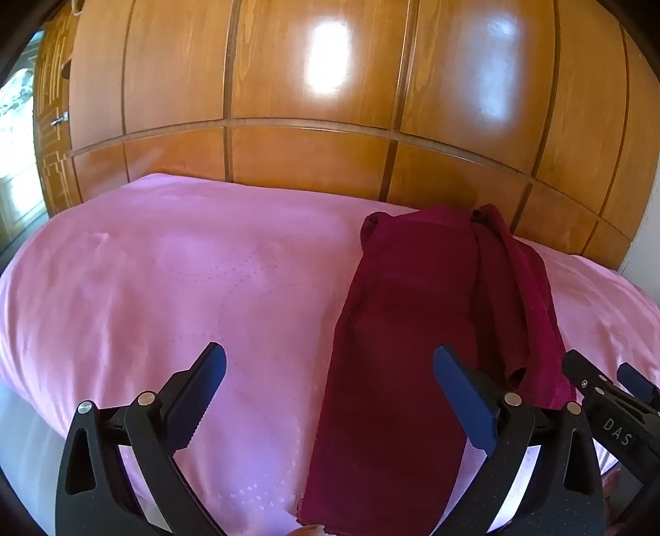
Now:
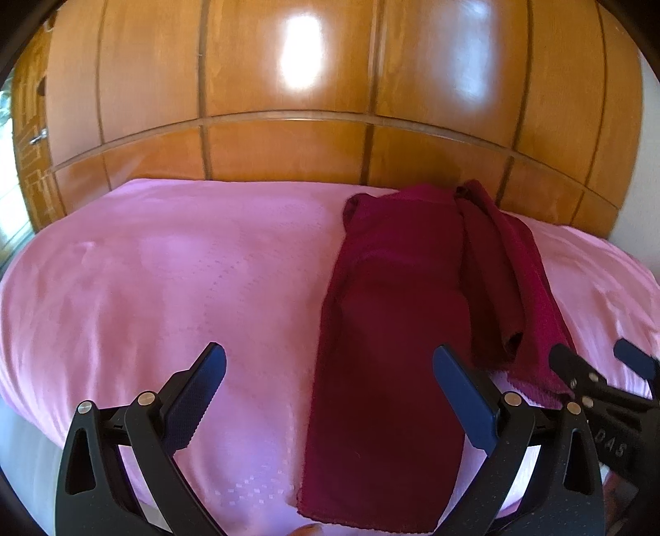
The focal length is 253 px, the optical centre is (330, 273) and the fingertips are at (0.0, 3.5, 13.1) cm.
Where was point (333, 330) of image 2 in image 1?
[345, 349]
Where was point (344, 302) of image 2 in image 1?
[358, 322]
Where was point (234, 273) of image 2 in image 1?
[250, 282]
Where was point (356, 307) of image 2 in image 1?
[369, 328]
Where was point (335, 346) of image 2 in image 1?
[345, 366]
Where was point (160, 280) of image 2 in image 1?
[175, 282]
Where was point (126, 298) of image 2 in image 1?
[139, 296]
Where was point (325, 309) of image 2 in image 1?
[339, 327]
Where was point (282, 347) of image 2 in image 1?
[293, 362]
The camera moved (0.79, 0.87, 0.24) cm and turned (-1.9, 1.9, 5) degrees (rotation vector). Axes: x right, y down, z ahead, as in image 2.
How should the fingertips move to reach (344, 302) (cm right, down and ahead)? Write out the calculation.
Match in image 1: (358, 322)
Lens distortion: small
With the camera's turn undone = (358, 322) rotated by (1.9, -1.9, -5) degrees = (353, 311)
Parallax in x = 353 - 344 = 9 px, too small to triangulate
Depth: about 19.6 cm
Right of the camera = (x - centre x) * depth / focal length = (344 - 330) * 19.6 / 253 = 1.1 cm
Down from the camera = (y - centre y) * depth / focal length = (302 - 273) * 19.6 / 253 = 2.2 cm
From the fingertips = (right, down, depth) - fingertips = (1.1, 2.2, 19.6) - (0.0, 3.5, 13.1) = (1.1, -1.3, 6.5) cm
Between the fingers? no
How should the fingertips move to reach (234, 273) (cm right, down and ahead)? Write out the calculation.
Match in image 1: (250, 282)
Lens distortion: small
With the camera's turn undone = (250, 282) rotated by (1.9, -1.9, -5) degrees = (242, 281)
Parallax in x = 242 - 234 = 8 px, too small to triangulate
Depth: about 24.2 cm
Right of the camera: about -9.7 cm
Down from the camera: about -0.1 cm
From the fingertips = (right, down, depth) - fingertips = (-9.7, -0.1, 24.2) - (0.0, 3.5, 13.1) = (-9.7, -3.6, 11.1) cm
Between the fingers? no
